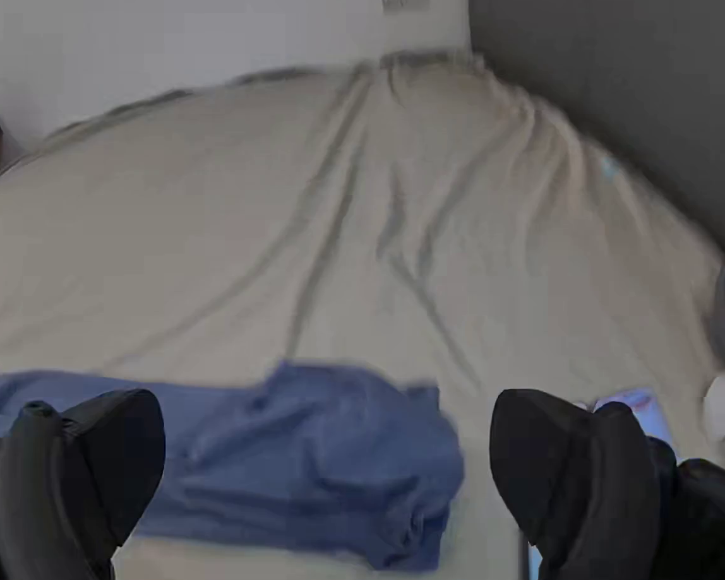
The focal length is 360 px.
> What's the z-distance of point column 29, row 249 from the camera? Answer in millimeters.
519
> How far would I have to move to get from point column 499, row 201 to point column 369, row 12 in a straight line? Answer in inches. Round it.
40
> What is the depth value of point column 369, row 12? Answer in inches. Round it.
41
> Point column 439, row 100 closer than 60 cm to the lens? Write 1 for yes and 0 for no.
0
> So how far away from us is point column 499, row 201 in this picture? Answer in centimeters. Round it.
52
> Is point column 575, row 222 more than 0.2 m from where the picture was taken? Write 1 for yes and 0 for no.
1
